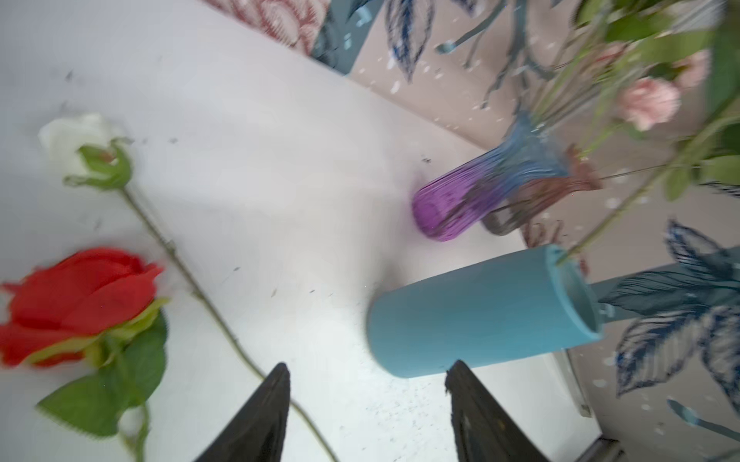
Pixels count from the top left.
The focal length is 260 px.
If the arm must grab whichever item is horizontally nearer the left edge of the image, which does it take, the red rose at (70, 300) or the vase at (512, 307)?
the red rose

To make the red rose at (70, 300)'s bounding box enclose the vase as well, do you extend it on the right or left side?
right

